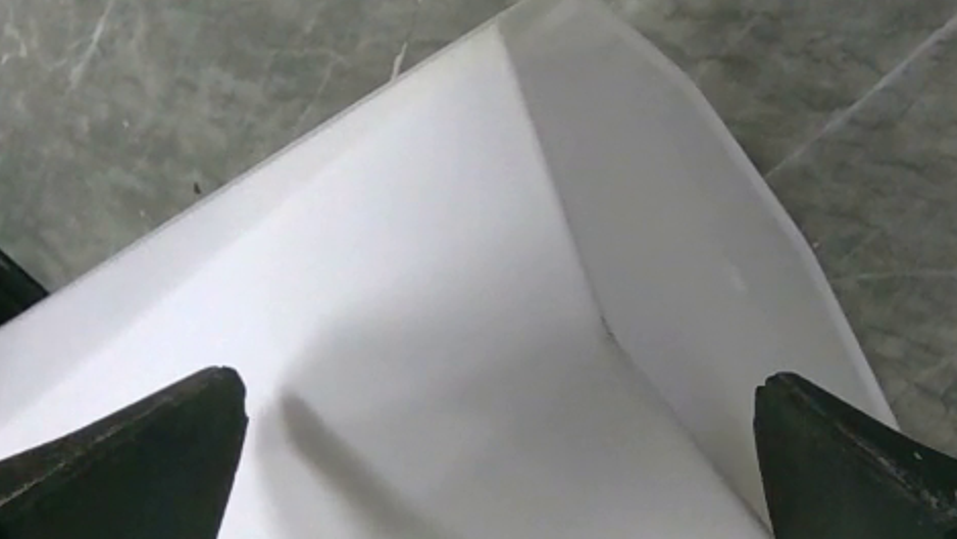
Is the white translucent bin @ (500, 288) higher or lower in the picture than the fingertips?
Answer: Higher.
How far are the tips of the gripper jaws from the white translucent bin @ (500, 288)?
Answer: About 0.018 m.
